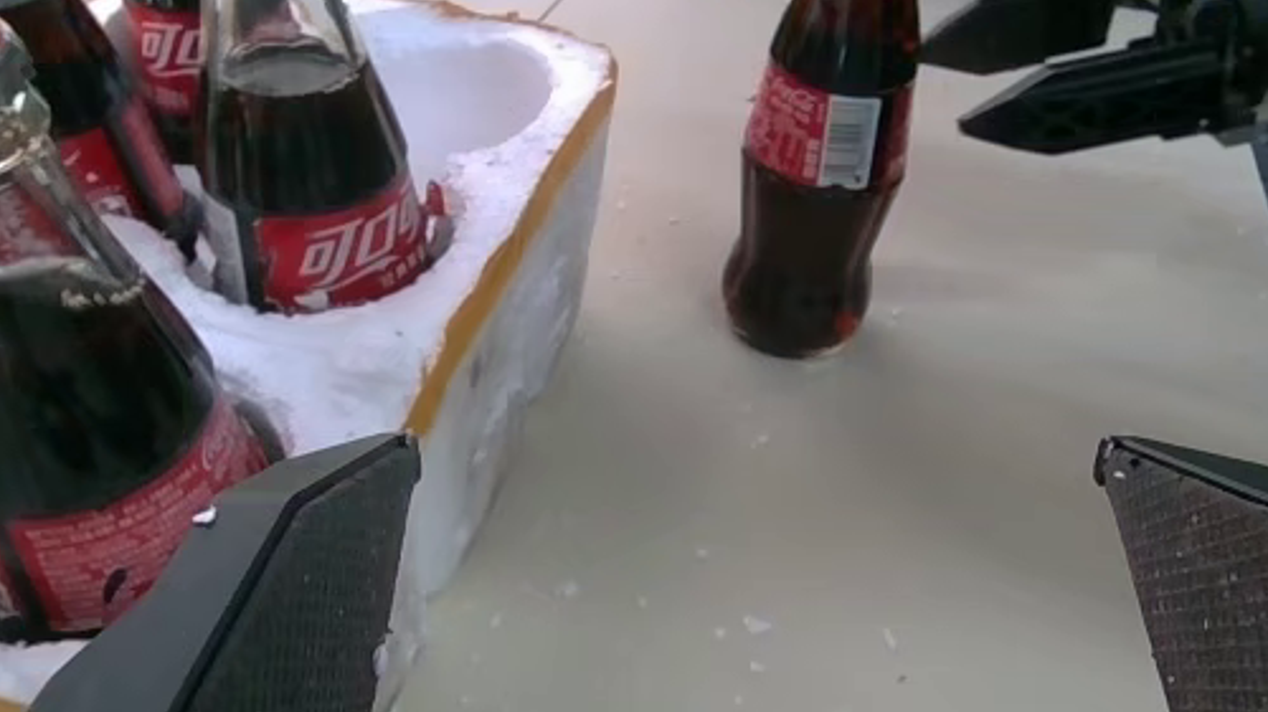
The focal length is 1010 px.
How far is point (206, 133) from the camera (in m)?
0.226
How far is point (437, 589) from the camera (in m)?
0.276
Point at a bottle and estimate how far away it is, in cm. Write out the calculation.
Pixel: (825, 145)
Opposite edges: (765, 73), (910, 96)
Apparent size = √((910 - 765)² + (96 - 73)²) = 147 px
Actual size ≈ 4.6 cm
Distance = focal length × actual size / apparent size = 1010 × 4.6 / 147 = 31.6 cm
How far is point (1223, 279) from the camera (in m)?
0.440
